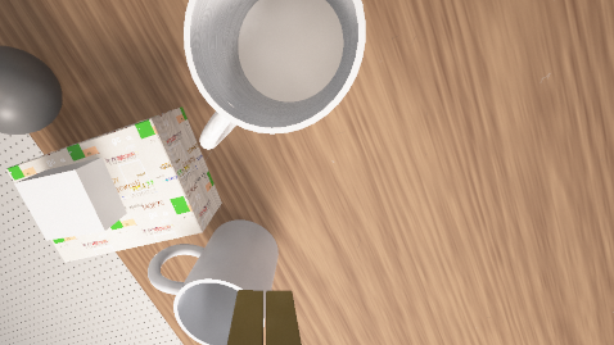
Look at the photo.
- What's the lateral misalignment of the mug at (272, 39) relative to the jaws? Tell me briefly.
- Roughly 0.2 inches right for the mug at (272, 39).
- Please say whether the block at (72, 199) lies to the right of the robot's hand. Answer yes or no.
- No
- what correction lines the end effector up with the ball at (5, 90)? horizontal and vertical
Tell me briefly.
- 7.1 inches left and 2.7 inches up, then it's aligned.
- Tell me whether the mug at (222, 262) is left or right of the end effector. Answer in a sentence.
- I'm going with left.
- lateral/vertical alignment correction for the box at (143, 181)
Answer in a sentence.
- Adjust 3.6 inches left and 0.2 inches up.
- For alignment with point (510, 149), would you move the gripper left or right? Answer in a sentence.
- It's right for point (510, 149).
